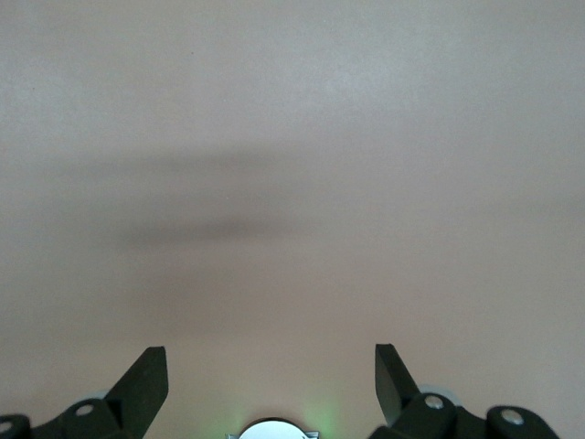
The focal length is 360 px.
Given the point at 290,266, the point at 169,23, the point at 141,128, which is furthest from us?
the point at 290,266

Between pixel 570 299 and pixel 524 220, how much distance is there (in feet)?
0.624

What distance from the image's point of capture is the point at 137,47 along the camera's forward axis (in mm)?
504

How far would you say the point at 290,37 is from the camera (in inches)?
19.94

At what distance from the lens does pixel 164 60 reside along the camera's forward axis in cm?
51.0

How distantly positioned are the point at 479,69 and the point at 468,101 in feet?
0.156

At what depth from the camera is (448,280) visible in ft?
2.057

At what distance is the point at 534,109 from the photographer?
21.22 inches

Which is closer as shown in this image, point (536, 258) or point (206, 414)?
point (536, 258)

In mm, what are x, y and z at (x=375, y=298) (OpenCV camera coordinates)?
(144, 139, 632)

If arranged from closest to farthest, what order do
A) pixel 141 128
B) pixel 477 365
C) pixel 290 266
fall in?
pixel 141 128
pixel 290 266
pixel 477 365

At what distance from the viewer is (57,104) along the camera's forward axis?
526mm

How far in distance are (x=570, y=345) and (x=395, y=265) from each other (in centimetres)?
38.8

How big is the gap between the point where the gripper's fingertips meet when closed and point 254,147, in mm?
429

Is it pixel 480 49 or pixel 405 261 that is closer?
pixel 480 49

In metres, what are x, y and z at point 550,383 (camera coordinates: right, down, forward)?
(0.502, 0.319, 0.688)

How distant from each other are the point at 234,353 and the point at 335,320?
19.7 centimetres

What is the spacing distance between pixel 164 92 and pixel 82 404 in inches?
19.78

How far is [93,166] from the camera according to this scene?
0.555m

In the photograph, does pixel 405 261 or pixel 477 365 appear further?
pixel 477 365

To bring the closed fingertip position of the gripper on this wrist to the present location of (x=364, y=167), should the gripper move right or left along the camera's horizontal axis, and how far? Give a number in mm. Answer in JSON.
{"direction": "right", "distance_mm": 122}

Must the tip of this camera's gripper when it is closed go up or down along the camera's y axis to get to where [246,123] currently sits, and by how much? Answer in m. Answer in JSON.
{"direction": "up", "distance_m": 0.209}

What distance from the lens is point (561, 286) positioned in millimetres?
632

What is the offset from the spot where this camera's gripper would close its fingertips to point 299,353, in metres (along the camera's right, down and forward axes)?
(0.019, 0.187, 0.494)

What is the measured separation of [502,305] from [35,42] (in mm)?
866

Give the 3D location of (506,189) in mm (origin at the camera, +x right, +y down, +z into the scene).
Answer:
(349, -51, 577)

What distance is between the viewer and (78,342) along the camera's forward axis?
0.640m
